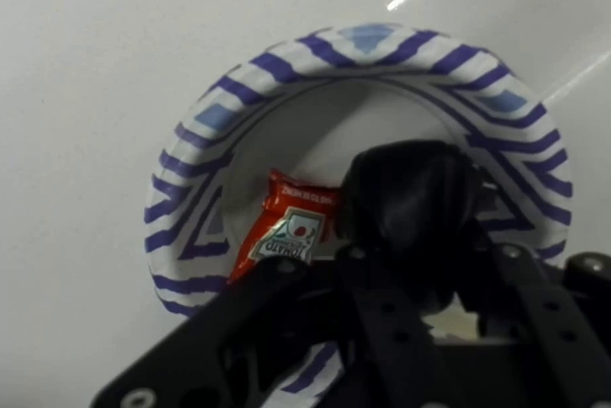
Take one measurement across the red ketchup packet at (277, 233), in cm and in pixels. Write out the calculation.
Actual size ≈ 2.5 cm
Edges: (253, 224), (313, 248)
Size in pixels = √((313 - 253)² + (248 - 224)²) = 65 px
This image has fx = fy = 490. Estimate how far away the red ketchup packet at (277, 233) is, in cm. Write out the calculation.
Depth = focal length × actual size / size in pixels = 490 × 2.5 / 65 = 18.8 cm
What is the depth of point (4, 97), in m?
0.227
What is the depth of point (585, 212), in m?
0.247
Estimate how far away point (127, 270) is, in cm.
25.1
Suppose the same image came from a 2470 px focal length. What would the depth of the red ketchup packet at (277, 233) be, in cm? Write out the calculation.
Depth = focal length × actual size / size in pixels = 2470 × 2.5 / 65 = 95.0 cm
